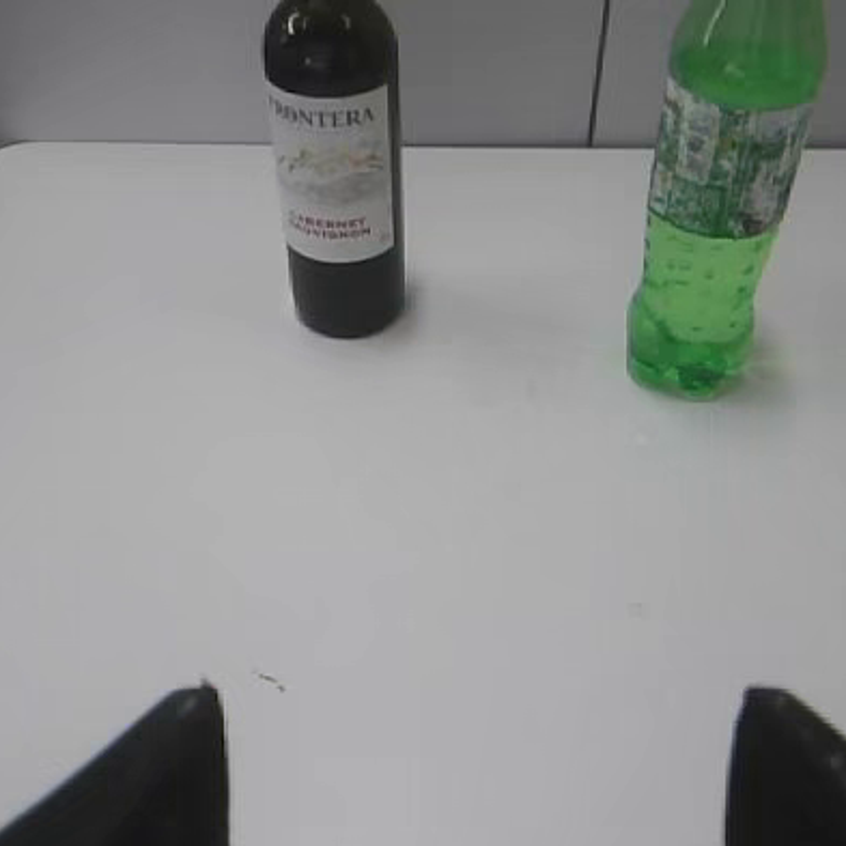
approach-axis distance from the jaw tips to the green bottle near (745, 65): 331 mm
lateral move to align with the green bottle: 104 mm to the right
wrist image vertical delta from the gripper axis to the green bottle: 81 mm up
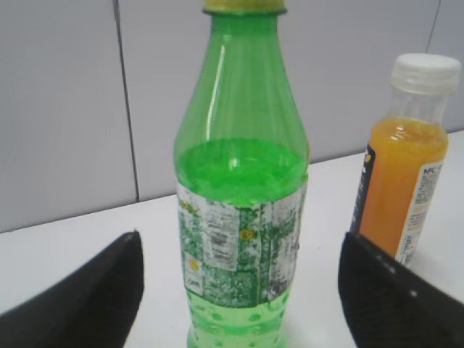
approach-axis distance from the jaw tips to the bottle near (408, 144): 139 mm
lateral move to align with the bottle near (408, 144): 119 mm to the right
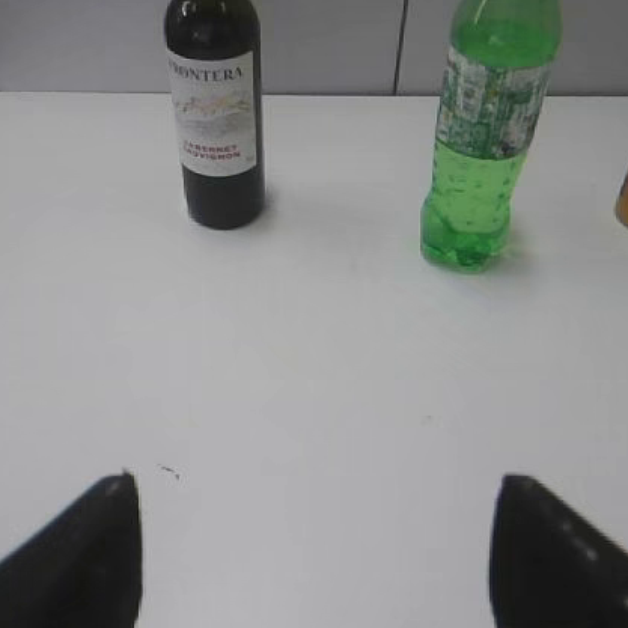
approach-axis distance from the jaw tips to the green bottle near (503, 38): 329 mm
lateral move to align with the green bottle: 104 mm to the right
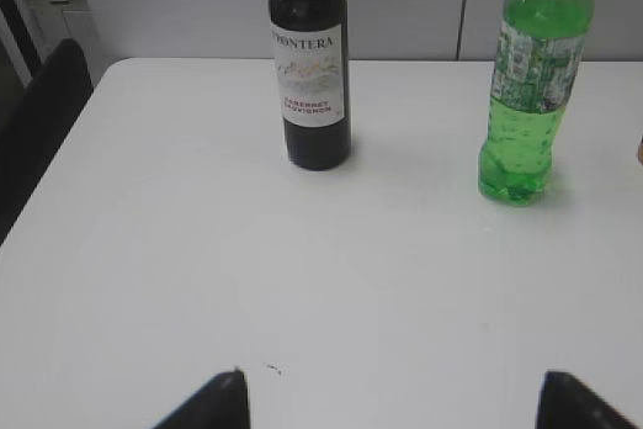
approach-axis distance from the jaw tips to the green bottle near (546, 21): 329 mm
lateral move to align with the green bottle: 104 mm to the right
